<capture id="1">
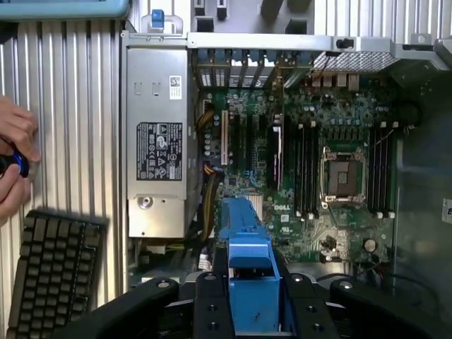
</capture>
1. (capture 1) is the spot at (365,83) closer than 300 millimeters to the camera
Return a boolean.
false
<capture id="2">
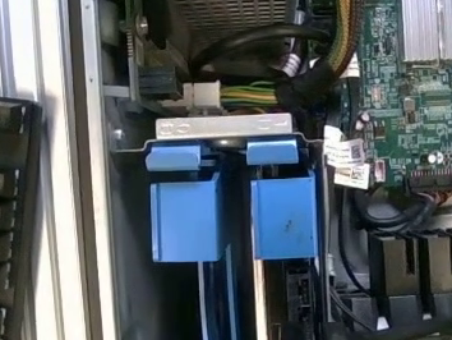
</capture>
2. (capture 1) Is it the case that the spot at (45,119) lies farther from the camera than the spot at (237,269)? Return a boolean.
true
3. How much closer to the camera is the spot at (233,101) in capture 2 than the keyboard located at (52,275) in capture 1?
222 millimeters
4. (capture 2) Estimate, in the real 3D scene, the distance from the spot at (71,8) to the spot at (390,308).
175 millimeters
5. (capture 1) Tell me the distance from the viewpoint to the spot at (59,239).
447 millimeters
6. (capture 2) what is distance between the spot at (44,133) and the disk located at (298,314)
233 millimeters
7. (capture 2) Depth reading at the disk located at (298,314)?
169 millimeters
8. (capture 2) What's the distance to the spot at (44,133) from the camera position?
339 millimeters
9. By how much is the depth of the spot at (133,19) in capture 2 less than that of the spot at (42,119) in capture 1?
292 millimeters
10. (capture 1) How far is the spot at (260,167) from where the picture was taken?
460 millimeters
